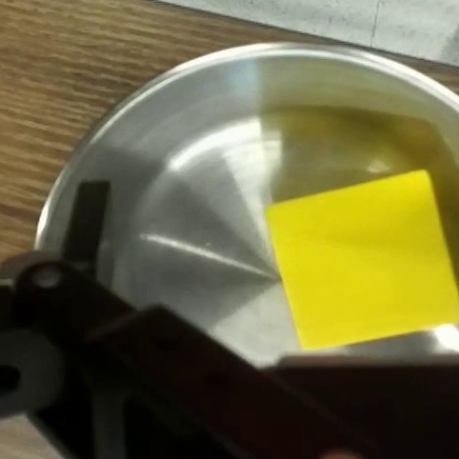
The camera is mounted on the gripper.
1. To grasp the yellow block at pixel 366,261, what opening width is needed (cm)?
4.1cm
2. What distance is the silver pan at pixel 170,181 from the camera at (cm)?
20.0cm
